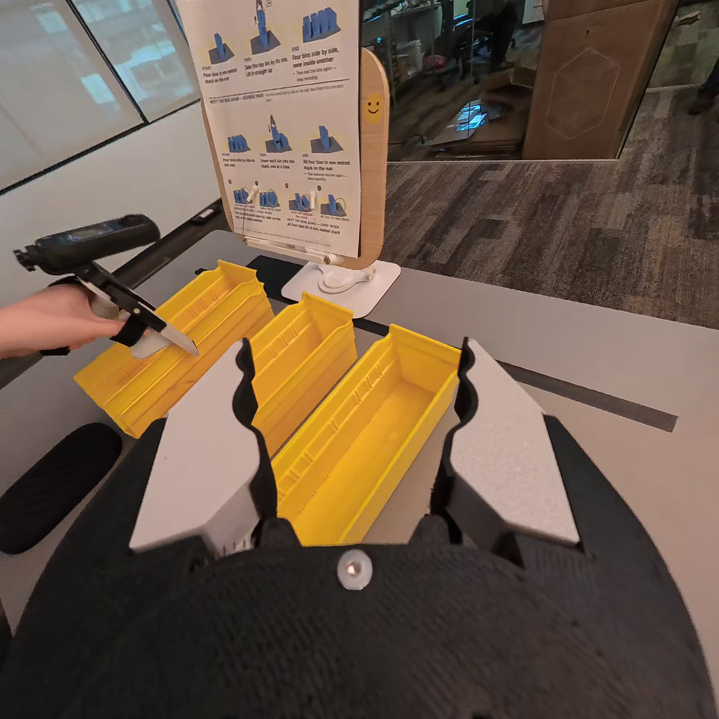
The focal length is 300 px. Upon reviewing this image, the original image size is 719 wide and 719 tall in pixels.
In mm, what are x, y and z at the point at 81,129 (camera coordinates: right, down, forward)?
(-2014, -1667, 2185)

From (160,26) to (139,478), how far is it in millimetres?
3801

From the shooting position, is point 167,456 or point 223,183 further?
point 223,183

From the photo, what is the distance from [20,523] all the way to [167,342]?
33.7 cm

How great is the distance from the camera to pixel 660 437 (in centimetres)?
33.6

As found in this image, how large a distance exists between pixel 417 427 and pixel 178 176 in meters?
3.396

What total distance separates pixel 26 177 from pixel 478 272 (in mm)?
3025

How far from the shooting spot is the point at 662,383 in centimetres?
37.1

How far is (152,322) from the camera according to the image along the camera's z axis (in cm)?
37.7

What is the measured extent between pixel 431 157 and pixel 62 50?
2.714m

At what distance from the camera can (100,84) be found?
2.196 m

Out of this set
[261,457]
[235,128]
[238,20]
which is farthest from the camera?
[235,128]

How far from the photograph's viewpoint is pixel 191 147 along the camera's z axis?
8.942 ft

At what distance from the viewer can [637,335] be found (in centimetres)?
41.7

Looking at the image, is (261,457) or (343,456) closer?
(261,457)

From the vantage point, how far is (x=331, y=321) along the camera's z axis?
469 millimetres

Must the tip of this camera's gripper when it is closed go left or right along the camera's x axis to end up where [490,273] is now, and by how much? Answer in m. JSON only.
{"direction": "right", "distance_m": 0.691}

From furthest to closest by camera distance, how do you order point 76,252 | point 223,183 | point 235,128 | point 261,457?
point 223,183
point 235,128
point 76,252
point 261,457

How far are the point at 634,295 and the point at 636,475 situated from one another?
1.383 meters

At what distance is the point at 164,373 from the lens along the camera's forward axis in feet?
1.383

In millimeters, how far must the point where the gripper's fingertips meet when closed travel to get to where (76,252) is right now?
357

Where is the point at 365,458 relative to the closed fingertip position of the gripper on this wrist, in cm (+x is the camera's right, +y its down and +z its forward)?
(0.9, 14.1, 23.8)

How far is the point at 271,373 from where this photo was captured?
1.545ft

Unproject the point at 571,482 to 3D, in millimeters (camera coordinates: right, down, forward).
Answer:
(48, 28, 68)

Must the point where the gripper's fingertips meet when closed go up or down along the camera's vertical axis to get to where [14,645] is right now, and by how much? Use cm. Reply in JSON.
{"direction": "down", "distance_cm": 5.7}

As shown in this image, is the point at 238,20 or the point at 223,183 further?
the point at 223,183

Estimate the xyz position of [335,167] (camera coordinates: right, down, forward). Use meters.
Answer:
(-0.031, -0.245, 0.385)
